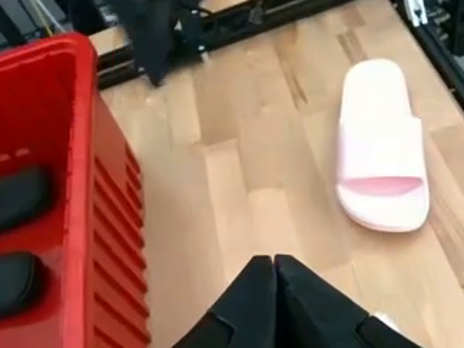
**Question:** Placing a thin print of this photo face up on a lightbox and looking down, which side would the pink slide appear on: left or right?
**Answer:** right

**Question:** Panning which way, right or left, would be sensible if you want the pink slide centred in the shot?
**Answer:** right

